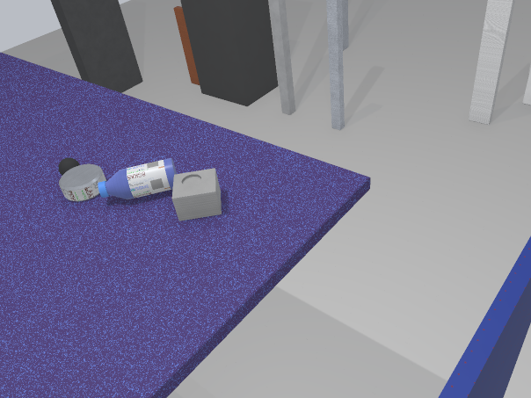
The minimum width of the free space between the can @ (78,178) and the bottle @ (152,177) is 1.9 centimeters.
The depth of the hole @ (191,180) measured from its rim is 0.5 centimeters.
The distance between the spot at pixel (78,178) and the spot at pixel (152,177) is 16.3 centimeters.
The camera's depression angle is 38 degrees.
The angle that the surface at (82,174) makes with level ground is 0 degrees.
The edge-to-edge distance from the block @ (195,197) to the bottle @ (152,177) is 1.0 centimeters.
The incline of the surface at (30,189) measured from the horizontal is 0 degrees.
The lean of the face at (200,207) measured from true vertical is 0 degrees.
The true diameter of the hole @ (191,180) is 3.6 centimeters.
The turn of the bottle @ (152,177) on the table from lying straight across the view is 13 degrees.
